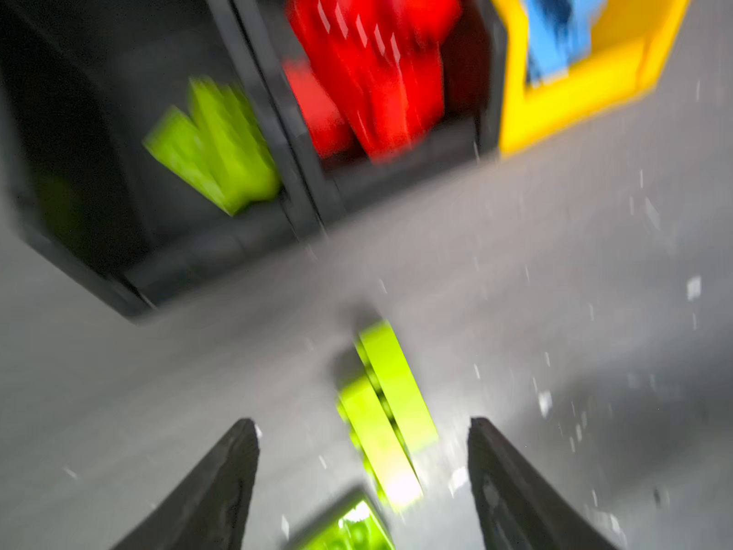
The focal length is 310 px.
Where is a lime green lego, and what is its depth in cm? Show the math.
Location: (380, 350)
Endpoints: (382, 393), (414, 379)
Apparent size = √((414 − 382)² + (393 − 379)²) = 35 px
Real size ≈ 2.0 cm
Depth = focal length × real size / apparent size = 310 × 2.0 / 35 = 17.7 cm
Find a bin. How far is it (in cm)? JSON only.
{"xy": [89, 65], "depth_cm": 20.9}
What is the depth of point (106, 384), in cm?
20.1
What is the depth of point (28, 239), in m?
0.133
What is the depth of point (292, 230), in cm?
17.9
